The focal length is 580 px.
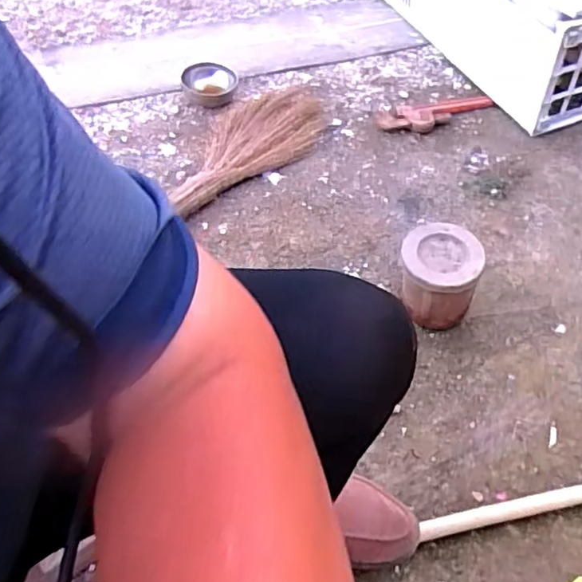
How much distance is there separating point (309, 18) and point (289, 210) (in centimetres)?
77.1

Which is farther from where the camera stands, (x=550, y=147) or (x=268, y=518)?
(x=550, y=147)

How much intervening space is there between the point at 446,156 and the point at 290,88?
457 millimetres

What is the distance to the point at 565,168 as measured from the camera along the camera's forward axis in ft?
3.76

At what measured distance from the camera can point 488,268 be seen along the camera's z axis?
40.31 inches

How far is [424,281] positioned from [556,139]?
61.1 cm

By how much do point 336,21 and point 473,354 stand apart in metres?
1.08

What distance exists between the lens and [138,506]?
0.21 m

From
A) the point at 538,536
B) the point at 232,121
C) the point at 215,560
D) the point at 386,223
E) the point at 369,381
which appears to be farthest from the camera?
the point at 232,121

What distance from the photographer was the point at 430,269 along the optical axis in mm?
866

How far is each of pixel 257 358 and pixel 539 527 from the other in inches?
27.36

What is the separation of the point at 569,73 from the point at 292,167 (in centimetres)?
60.9

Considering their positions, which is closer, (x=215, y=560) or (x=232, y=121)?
(x=215, y=560)

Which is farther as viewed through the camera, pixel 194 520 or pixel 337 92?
pixel 337 92

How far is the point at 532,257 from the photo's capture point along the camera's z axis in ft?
3.34

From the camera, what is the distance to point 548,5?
1.02 metres

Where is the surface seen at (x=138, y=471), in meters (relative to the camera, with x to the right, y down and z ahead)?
(-0.051, 0.059, 0.217)

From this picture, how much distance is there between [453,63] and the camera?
1407mm

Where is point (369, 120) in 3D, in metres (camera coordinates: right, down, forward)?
(0.182, -0.393, 1.282)

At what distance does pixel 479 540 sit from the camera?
776mm

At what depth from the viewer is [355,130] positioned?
1274 mm

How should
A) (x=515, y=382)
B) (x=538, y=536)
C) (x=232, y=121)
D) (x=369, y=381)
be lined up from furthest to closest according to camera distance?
1. (x=232, y=121)
2. (x=515, y=382)
3. (x=538, y=536)
4. (x=369, y=381)

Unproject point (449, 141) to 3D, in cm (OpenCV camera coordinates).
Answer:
(35.0, -33.1, 122.3)
